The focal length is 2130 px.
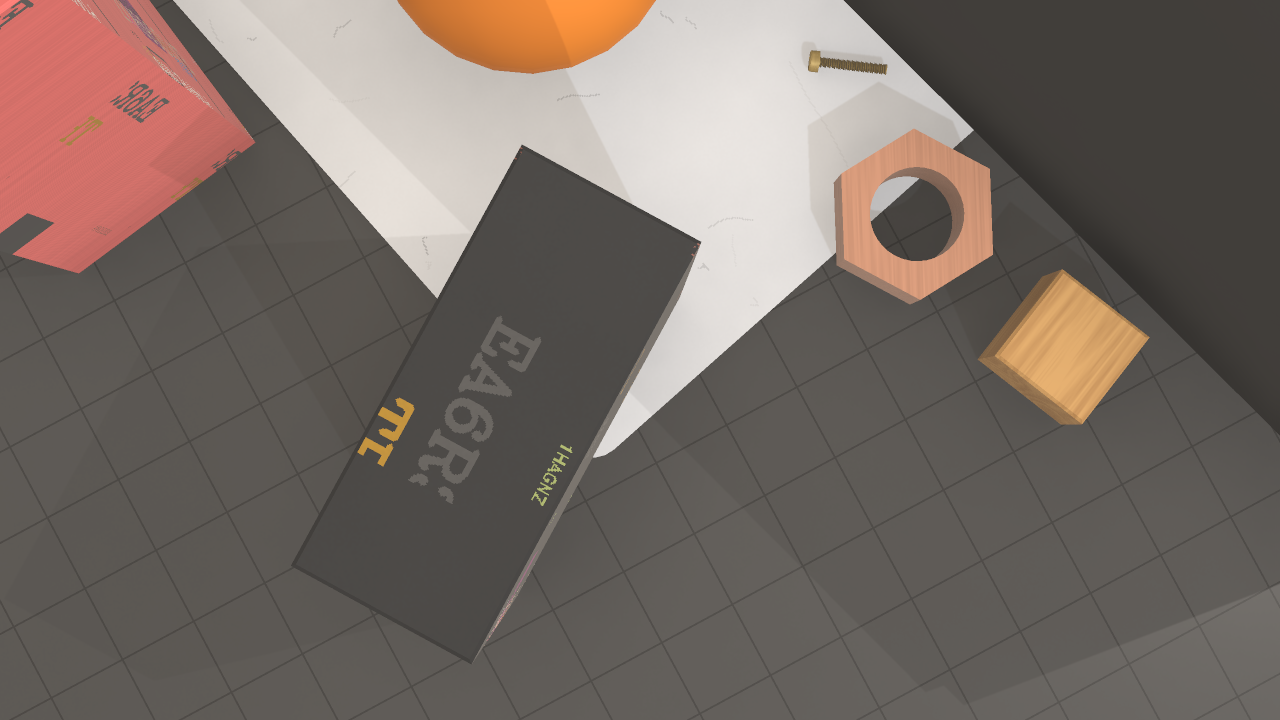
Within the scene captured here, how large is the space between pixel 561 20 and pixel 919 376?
13.9 cm

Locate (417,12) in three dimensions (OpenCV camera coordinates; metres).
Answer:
(-0.055, -0.086, 0.525)

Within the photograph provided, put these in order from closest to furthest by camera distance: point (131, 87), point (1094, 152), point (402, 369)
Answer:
point (402, 369) → point (131, 87) → point (1094, 152)

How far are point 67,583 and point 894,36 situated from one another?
263mm

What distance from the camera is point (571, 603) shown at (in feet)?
1.859

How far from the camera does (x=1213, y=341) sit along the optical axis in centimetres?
54.5

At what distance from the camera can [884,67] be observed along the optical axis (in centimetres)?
56.7

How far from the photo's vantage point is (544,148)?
0.570m

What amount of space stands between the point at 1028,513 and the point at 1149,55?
0.611 ft

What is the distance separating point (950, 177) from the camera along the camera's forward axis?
549 mm

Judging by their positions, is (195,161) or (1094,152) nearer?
(1094,152)

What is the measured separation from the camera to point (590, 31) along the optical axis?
520mm

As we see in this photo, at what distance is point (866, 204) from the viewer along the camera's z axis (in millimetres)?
549

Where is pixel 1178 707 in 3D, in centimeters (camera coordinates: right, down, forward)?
(14.3, 9.3, 56.7)

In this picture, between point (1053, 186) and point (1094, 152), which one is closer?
point (1094, 152)

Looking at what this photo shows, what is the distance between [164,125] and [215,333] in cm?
8.8

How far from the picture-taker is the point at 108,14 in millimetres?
429
